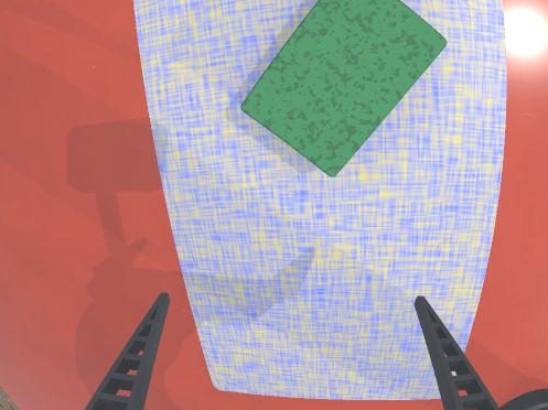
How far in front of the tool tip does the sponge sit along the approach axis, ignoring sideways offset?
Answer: I'd say 7.5 cm.
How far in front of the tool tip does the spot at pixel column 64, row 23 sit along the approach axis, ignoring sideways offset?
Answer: I'd say 14.5 cm.
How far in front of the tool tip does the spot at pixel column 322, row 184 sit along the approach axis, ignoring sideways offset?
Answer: I'd say 9.3 cm.
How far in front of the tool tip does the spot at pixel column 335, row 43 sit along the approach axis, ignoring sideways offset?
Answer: I'd say 7.8 cm.
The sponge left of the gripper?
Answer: nope
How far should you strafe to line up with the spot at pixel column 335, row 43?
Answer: About 1.9 cm to the right.
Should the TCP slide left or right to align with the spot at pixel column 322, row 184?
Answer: Right!
